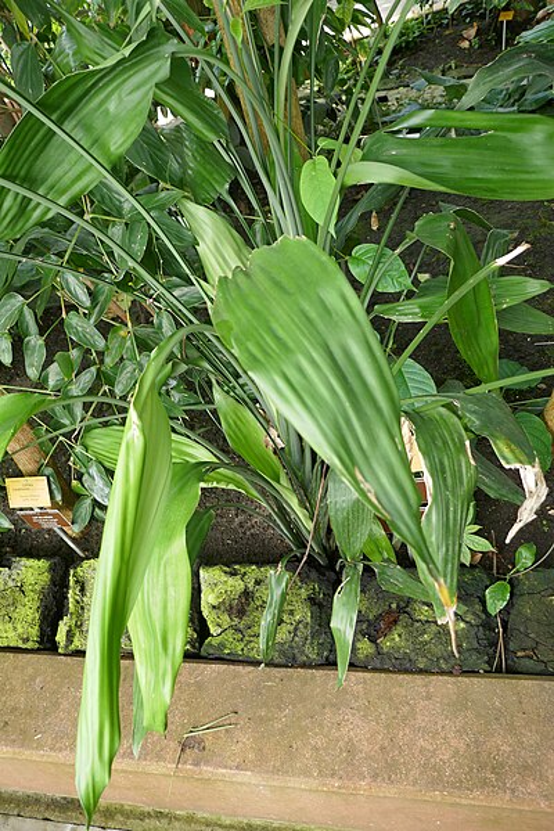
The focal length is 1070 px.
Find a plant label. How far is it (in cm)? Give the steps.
Location: (45, 518)
Opposite edges: (18, 515), (69, 522)
Size in the image = √((69 − 18)² + (522 − 515)²) = 51 px
Real size ≈ 8.6 cm
Distance from the camera = focal length × real size / size in the image = 1070 × 8.6 / 51 = 180.4 cm
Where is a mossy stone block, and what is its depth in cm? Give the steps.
Location: (82, 614)
Opposite edges: (65, 604), (197, 650)
Size in the image = √((197 − 65)² + (650 − 604)²) = 140 px
Real size ≈ 23.1 cm
Distance from the camera = focal length × real size / size in the image = 1070 × 23.1 / 140 = 176.6 cm
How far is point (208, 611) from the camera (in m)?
1.693
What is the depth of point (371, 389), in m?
1.031
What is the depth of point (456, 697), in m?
1.526
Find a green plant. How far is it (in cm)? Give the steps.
Location: (503, 585)
Opposite edges: (488, 611), (533, 544)
Size in the image = √((533 − 488)² + (611 − 544)²) = 81 px
Real size ≈ 12.1 cm
Distance from the camera = focal length × real size / size in the image = 1070 × 12.1 / 81 = 159.8 cm
